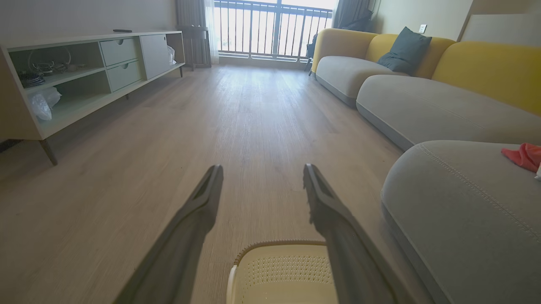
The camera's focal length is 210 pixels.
From the camera, how far is the railing at (274, 29)?
328 cm
From the camera, how far is the low cabinet at (85, 85)?
119 cm
From the camera, how far is the sofa at (422, 101)?
104 cm
From the camera, how far is the pillow at (405, 50)?
168 cm
From the camera, how far is the point at (152, 179)?
87 cm
